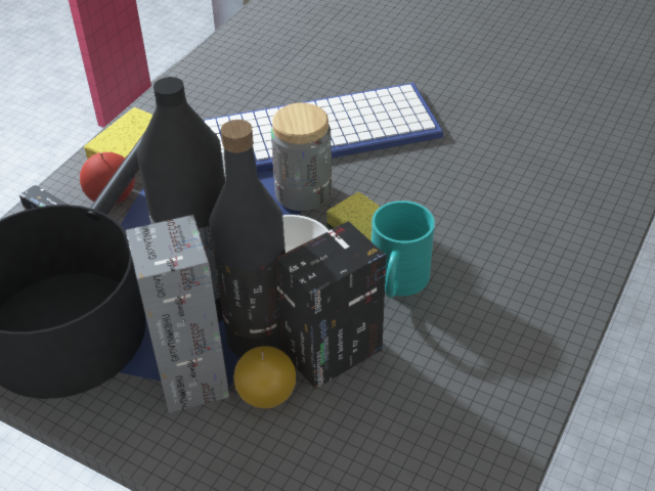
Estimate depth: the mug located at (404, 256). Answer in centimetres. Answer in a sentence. The distance between the lens and the mug located at (404, 256) is 105.2 centimetres.
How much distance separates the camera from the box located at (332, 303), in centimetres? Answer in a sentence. From the lens, the box located at (332, 303) is about 92.3 centimetres away.
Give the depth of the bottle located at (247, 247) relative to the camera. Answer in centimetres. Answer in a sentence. Along the camera's viewing axis, the bottle located at (247, 247) is 90.4 centimetres out.
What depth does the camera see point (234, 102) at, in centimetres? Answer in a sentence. The camera is separated from point (234, 102) by 139.5 centimetres.
